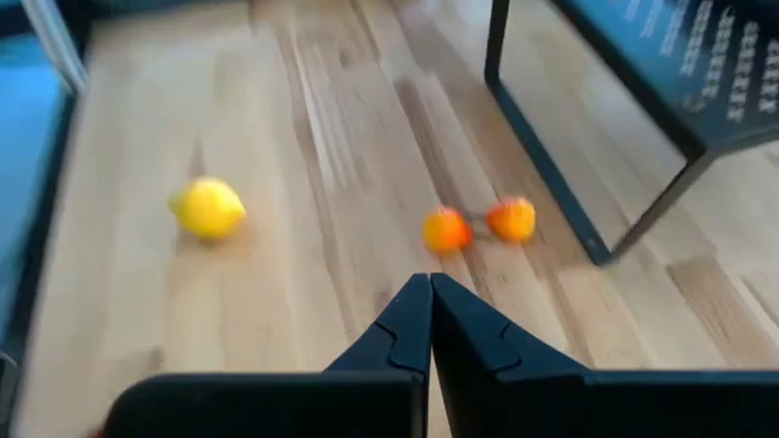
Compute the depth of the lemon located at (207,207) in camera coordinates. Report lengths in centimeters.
Roughly 28.7 centimeters.
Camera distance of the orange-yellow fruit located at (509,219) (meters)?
Around 0.280 meters.
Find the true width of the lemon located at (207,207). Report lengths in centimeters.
4.4 centimeters
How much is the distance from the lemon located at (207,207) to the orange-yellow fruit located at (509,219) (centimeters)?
Looks like 21.8 centimeters.
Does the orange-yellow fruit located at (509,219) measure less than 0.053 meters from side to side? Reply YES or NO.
YES
